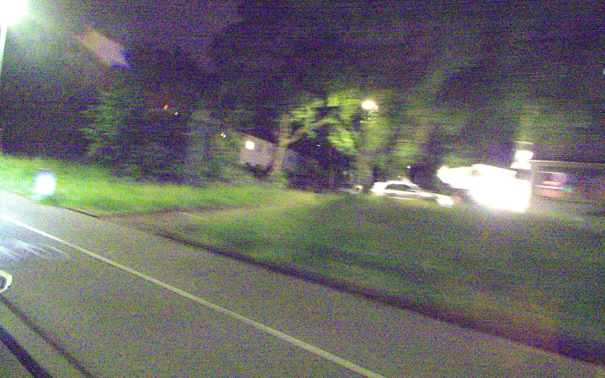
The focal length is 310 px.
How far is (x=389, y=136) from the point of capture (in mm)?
12396

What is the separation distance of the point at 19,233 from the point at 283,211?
18.2ft

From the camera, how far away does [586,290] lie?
446 cm

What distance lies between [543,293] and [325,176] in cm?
3388

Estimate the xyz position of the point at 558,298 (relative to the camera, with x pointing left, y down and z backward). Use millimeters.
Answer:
(-3476, 1325, -4243)

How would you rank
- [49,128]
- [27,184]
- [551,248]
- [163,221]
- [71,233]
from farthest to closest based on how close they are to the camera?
[49,128], [27,184], [163,221], [71,233], [551,248]

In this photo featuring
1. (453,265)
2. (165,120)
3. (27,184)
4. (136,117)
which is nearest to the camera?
(453,265)

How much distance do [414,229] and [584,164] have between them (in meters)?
13.9

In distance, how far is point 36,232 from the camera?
6.13 metres

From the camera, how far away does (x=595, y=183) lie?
15.4 m

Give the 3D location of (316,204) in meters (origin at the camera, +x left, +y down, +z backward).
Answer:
(-0.39, 0.21, -9.64)

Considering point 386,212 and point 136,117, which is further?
point 136,117

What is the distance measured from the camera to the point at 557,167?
52.4 feet

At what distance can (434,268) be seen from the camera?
204 inches

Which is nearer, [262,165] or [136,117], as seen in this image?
[136,117]

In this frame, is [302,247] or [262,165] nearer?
[302,247]

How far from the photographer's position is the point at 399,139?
44.4ft

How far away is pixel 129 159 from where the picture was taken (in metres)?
16.4

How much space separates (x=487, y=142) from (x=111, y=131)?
1702 centimetres

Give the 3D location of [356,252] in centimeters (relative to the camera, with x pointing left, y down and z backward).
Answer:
(-100, 101, -592)

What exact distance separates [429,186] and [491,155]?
23.7 meters

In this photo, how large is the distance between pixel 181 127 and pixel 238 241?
12003 mm

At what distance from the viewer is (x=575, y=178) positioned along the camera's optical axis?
1567 centimetres
